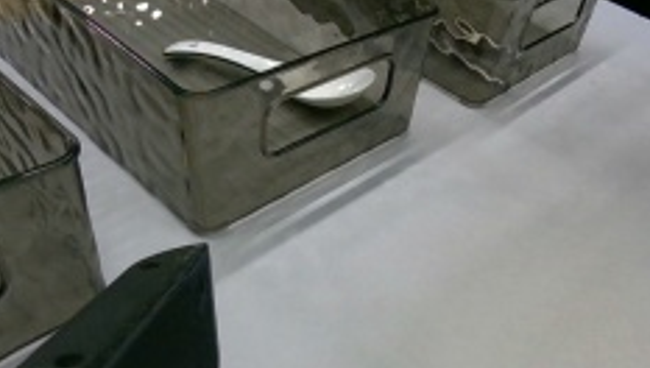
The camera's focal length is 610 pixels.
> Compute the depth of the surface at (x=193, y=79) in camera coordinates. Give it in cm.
Approximately 37.9 centimetres.
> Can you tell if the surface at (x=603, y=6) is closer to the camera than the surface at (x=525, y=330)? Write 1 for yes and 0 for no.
0
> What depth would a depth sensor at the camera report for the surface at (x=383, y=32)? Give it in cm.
Depth: 29.2 centimetres.
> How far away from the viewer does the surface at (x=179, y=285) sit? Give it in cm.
I'd estimate 8.6 centimetres.
